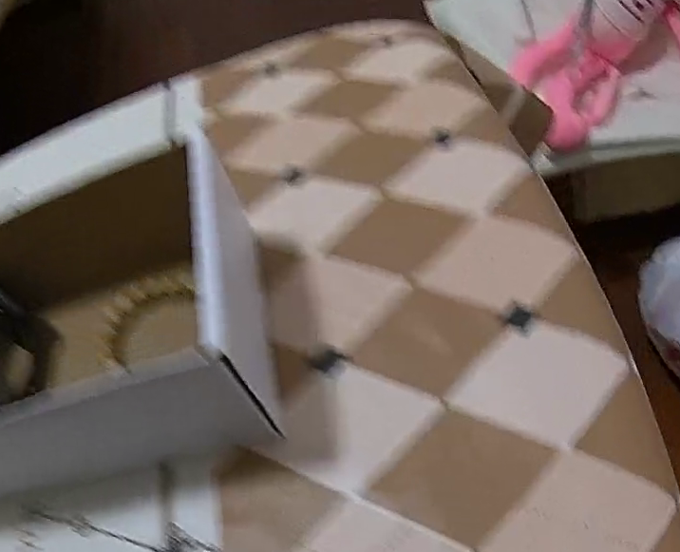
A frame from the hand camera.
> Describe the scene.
An open white box with a brown interior sits on a table, holding a yellowish beaded loop and a dark object. Beside it is a curved surface with a brown, pink and white diamond pattern. A bright pink item lies on another light surface at the top right.
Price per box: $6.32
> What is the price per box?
The price per box is $6.32.
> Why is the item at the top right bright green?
It's not green; it's pink.
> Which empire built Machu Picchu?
The Inca Empire built Machu Picchu.
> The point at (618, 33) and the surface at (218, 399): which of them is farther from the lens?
point at (618, 33)
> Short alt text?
Open white box on a checkered surface
